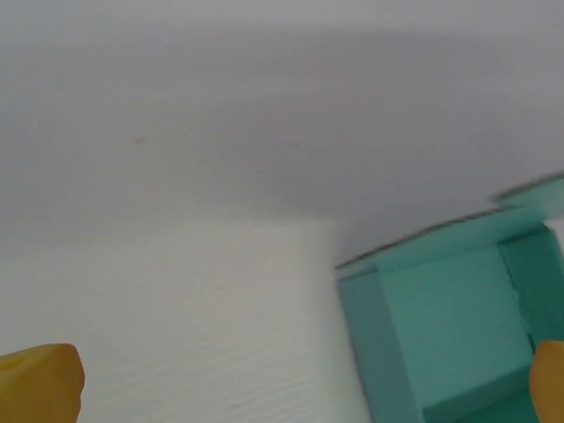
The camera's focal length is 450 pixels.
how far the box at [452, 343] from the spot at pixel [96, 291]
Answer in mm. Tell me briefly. Going straight from the box at [452, 343] to the spot at pixel [96, 291] covers 216 millimetres.
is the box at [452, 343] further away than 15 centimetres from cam Yes.
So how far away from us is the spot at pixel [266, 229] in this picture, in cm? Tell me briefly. From the lens, the spot at pixel [266, 229] is about 25.5 centimetres away.
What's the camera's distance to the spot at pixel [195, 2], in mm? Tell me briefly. The spot at pixel [195, 2] has a depth from the camera of 272 millimetres.
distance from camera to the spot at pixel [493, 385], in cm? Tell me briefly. In this image, the depth of the spot at pixel [493, 385] is roughly 29.1 centimetres.
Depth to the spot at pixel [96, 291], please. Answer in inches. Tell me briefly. The spot at pixel [96, 291] appears at a camera distance of 8.4 inches.
